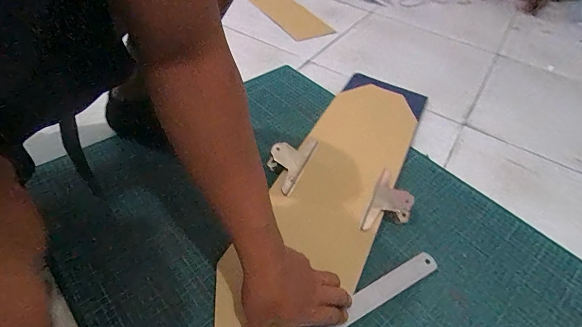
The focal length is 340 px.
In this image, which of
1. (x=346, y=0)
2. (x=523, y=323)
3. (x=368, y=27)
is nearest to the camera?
(x=523, y=323)

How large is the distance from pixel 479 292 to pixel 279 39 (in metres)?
0.74

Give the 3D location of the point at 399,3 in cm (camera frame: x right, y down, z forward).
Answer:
(35.9, -53.2, 114.3)

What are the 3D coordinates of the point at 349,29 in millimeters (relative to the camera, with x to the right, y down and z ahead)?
(171, -395, 1011)

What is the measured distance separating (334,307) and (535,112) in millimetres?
899

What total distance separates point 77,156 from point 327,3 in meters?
0.98

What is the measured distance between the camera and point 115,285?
1.420 ft

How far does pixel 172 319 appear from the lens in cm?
43.1

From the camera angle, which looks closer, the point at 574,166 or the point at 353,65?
the point at 574,166

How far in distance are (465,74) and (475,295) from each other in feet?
2.07

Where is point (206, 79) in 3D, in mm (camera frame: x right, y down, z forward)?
(-83, -82, 335)

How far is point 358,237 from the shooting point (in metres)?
0.52

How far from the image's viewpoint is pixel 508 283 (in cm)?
50.0

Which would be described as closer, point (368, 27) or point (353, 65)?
point (353, 65)

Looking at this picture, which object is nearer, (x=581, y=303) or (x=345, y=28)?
(x=581, y=303)

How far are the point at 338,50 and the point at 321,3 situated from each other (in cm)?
29.4

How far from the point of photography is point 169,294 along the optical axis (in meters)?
0.45

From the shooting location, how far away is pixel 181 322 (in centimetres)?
43.1

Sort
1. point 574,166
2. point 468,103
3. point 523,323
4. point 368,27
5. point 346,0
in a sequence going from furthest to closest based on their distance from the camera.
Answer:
1. point 346,0
2. point 368,27
3. point 468,103
4. point 574,166
5. point 523,323

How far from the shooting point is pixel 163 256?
18.44 inches

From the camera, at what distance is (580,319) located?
47.1cm

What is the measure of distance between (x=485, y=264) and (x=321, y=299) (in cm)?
28.4

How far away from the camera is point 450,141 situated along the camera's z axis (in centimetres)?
72.1
